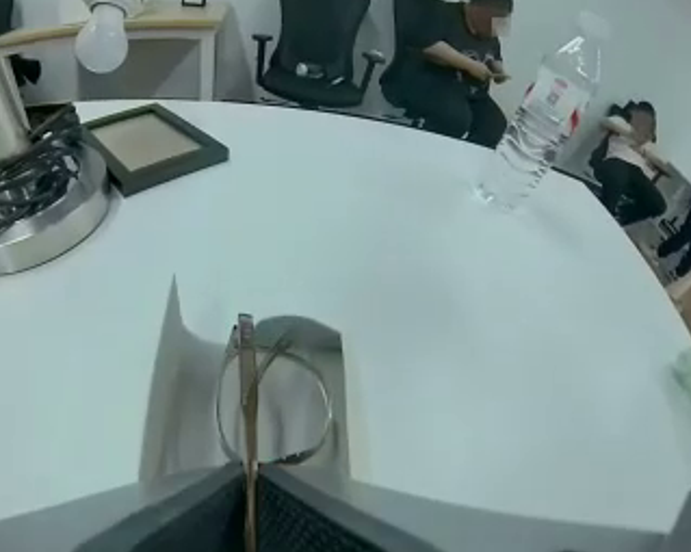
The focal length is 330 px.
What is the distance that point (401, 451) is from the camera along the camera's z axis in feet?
0.55

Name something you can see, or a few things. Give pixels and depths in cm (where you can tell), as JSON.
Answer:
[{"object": "table", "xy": [525, 332], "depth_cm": 26.6}, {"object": "glasses case", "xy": [178, 399]}]

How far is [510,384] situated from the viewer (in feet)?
0.74

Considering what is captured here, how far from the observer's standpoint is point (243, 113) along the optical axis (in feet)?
1.27

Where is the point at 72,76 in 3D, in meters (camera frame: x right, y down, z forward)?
(-1.745, -1.469, 1.553)

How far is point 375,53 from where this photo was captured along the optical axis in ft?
5.07

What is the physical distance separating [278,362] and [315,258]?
96mm

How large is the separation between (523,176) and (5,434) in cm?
48.6

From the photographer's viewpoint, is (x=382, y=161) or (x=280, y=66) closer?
(x=382, y=161)

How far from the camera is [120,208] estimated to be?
217 mm

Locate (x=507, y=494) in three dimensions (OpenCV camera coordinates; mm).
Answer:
(104, 123, 171)

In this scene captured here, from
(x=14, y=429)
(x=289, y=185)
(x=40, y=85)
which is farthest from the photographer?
(x=40, y=85)

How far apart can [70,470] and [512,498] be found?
24.2cm

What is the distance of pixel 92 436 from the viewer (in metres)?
0.11

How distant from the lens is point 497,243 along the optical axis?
34.1 cm

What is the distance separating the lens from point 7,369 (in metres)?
0.11

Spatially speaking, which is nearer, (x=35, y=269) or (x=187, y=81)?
(x=35, y=269)

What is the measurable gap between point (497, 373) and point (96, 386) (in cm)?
25.4
